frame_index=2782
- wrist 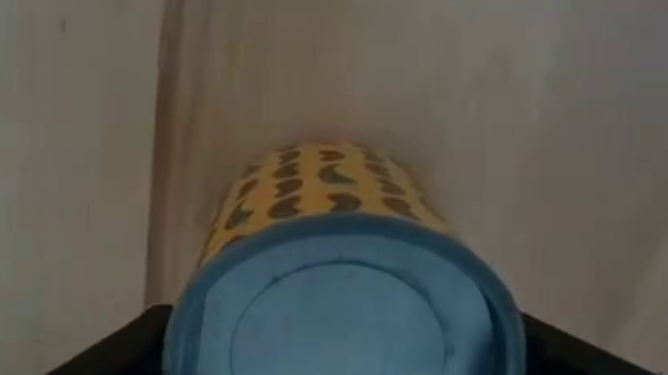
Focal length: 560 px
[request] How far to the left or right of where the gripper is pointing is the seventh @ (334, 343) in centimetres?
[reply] 0.3 cm to the left
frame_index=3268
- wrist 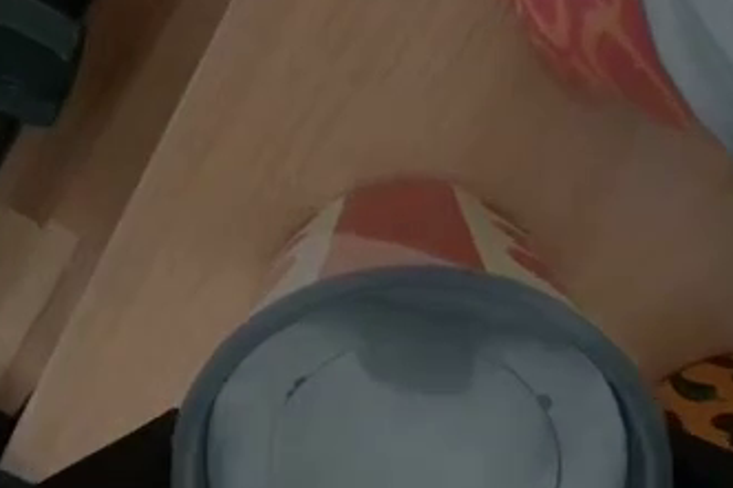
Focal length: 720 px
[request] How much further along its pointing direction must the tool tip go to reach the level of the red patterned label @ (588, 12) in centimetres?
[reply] approx. 1.0 cm
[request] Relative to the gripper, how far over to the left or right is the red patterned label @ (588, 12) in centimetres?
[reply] 2.1 cm to the right
